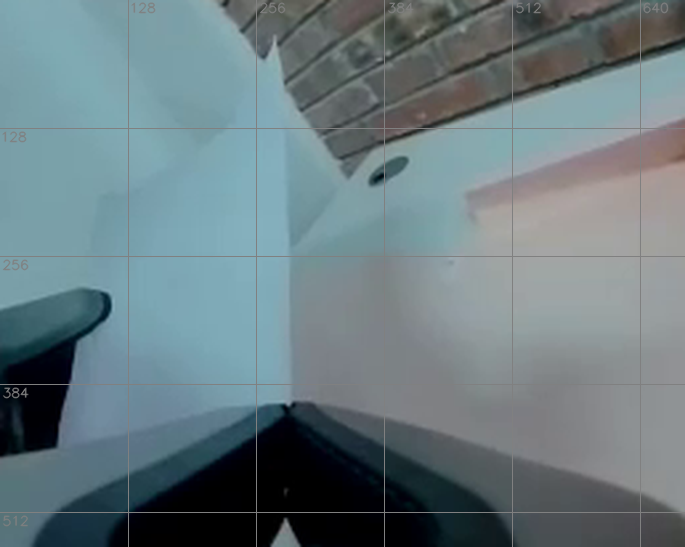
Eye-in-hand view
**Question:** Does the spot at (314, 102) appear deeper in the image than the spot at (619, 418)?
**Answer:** yes

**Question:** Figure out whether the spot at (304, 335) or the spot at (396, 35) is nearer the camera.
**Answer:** spot at (304, 335)

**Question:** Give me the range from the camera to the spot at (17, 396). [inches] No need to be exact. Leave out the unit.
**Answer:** 9

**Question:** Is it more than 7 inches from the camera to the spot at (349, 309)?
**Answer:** yes

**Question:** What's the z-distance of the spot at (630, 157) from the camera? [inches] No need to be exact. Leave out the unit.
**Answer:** 9

